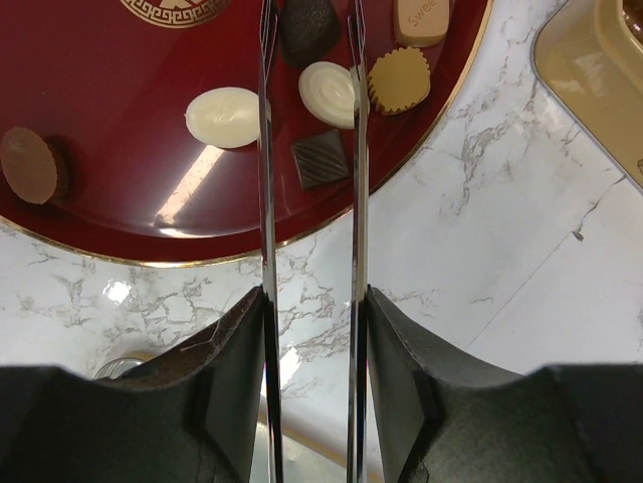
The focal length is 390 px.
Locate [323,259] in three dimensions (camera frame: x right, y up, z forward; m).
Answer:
(0.002, -0.009, 0.215)

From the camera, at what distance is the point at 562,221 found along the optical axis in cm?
21.4

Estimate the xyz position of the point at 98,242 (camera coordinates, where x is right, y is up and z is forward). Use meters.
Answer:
(-0.108, 0.000, 0.191)

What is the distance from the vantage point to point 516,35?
201 millimetres

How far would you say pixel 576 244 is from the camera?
0.216 m

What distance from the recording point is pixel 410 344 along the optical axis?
9.0 cm

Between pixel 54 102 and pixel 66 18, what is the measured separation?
4.1cm

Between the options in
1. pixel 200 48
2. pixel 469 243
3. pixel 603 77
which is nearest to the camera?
pixel 603 77

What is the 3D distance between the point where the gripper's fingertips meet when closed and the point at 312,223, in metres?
0.048

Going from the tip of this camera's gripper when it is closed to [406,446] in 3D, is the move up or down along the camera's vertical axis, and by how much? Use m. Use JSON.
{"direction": "down", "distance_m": 0.020}

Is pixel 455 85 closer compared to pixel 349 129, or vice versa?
pixel 455 85

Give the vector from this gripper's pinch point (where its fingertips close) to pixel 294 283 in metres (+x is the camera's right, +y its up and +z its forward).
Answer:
(-0.012, -0.002, 0.067)

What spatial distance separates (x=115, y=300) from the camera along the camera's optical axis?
0.708 ft

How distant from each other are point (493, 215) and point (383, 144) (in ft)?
0.238

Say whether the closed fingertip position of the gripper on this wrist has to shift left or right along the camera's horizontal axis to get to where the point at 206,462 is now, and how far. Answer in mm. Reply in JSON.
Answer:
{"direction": "left", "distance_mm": 18}

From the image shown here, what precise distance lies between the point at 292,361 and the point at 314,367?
0.013m

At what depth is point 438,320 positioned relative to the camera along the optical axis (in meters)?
0.221

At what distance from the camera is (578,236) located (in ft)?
0.699

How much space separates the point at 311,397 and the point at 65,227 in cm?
15.8

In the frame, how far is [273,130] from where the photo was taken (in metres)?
0.202

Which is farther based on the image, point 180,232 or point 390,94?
point 180,232

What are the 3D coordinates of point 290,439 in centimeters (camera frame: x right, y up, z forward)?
(-1.7, -11.4, 22.6)

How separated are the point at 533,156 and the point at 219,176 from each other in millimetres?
167

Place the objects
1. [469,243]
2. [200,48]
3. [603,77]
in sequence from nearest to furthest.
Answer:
[603,77] → [200,48] → [469,243]

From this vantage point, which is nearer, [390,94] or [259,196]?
[390,94]

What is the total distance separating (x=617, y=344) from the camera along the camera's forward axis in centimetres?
22.5

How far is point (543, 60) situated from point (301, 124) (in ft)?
0.410
